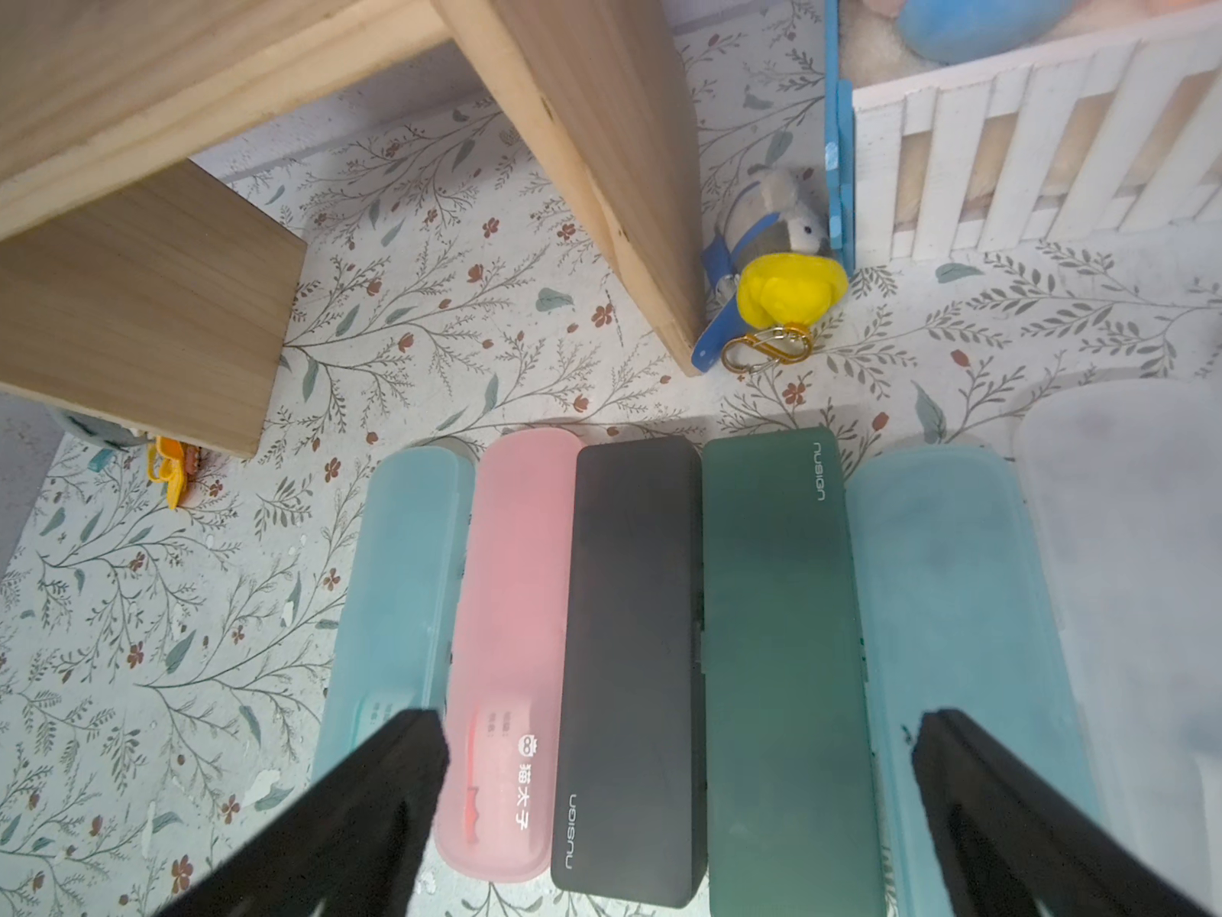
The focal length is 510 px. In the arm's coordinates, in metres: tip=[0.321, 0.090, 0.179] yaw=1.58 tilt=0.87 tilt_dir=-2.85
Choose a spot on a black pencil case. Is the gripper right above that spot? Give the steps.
Black pencil case: pixel (628, 665)
Where the gripper would land: (787, 695)
Offset right in the picture ~ -0.075 m
Offset up in the picture ~ 0.011 m
Picture right, in the arm's axes = (cos(yaw), sin(yaw)) = (cos(1.58), sin(1.58)) = (-0.009, 1.000)
Picture up, in the arm's axes = (-sin(yaw), cos(yaw)) = (-1.000, -0.009)
Move = offset right * picture right + offset up * picture up = -0.075 * (-0.009, 1.000) + 0.011 * (-1.000, -0.009) = (-0.010, -0.075) m
New position = tip + move = (0.321, 0.090) + (-0.010, -0.075) = (0.311, 0.015) m
Distance to move = sqrt((-0.010)**2 + (-0.075)**2) = 0.076 m
Lined up (within 0.02 m)? 0.076 >= 0.02, so no
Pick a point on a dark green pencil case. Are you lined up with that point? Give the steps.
Dark green pencil case: pixel (783, 658)
Where the gripper would land: (787, 695)
Offset right in the picture ~ -0.001 m
Offset up in the picture ~ 0.014 m
Picture right, in the arm's axes = (cos(yaw), sin(yaw)) = (cos(1.58), sin(1.58)) = (-0.009, 1.000)
Picture up, in the arm's axes = (-sin(yaw), cos(yaw)) = (-1.000, -0.009)
Move = offset right * picture right + offset up * picture up = -0.001 * (-0.009, 1.000) + 0.014 * (-1.000, -0.009) = (-0.014, -0.001) m
New position = tip + move = (0.321, 0.090) + (-0.014, -0.001) = (0.307, 0.089) m
Distance to move = sqrt((-0.014)**2 + (-0.001)**2) = 0.014 m
Lined up (within 0.02 m)? 0.014 < 0.02, so yes
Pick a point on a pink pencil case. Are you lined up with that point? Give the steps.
Pink pencil case: pixel (509, 636)
Where the gripper would land: (787, 695)
Offset right in the picture ~ -0.157 m
Offset up in the picture ~ 0.023 m
Picture right, in the arm's axes = (cos(yaw), sin(yaw)) = (cos(1.58), sin(1.58)) = (-0.009, 1.000)
Picture up, in the arm's axes = (-sin(yaw), cos(yaw)) = (-1.000, -0.009)
Move = offset right * picture right + offset up * picture up = -0.157 * (-0.009, 1.000) + 0.023 * (-1.000, -0.009) = (-0.022, -0.157) m
New position = tip + move = (0.321, 0.090) + (-0.022, -0.157) = (0.299, -0.067) m
Distance to move = sqrt((-0.022)**2 + (-0.157)**2) = 0.159 m
Lined up (within 0.02 m)? 0.159 >= 0.02, so no
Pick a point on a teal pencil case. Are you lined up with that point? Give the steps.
Teal pencil case: pixel (398, 597)
Where the gripper would land: (787, 695)
Offset right in the picture ~ -0.238 m
Offset up in the picture ~ 0.045 m
Picture right, in the arm's axes = (cos(yaw), sin(yaw)) = (cos(1.58), sin(1.58)) = (-0.009, 1.000)
Picture up, in the arm's axes = (-sin(yaw), cos(yaw)) = (-1.000, -0.009)
Move = offset right * picture right + offset up * picture up = -0.238 * (-0.009, 1.000) + 0.045 * (-1.000, -0.009) = (-0.043, -0.238) m
New position = tip + move = (0.321, 0.090) + (-0.043, -0.238) = (0.278, -0.148) m
Distance to move = sqrt((-0.043)**2 + (-0.238)**2) = 0.242 m
Lined up (within 0.02 m)? 0.242 >= 0.02, so no
